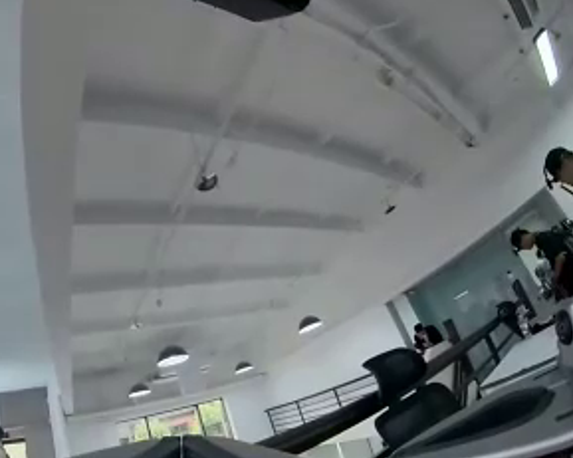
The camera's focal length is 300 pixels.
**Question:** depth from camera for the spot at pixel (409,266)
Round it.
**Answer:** 735 centimetres

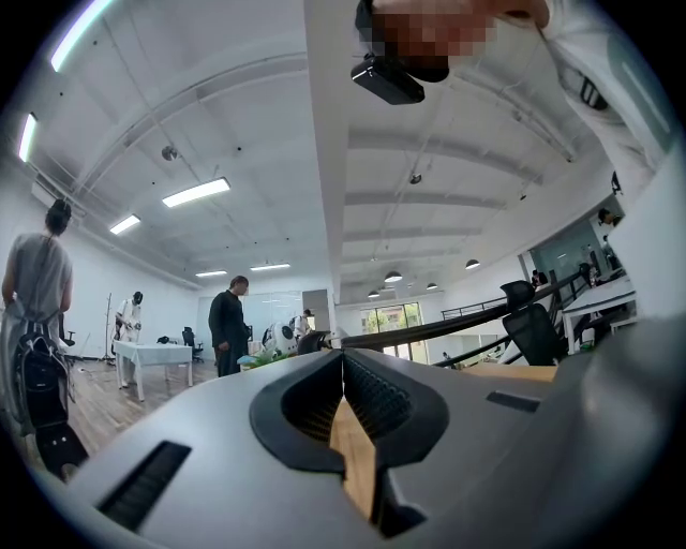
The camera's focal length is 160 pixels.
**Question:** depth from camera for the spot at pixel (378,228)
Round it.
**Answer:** 487 centimetres

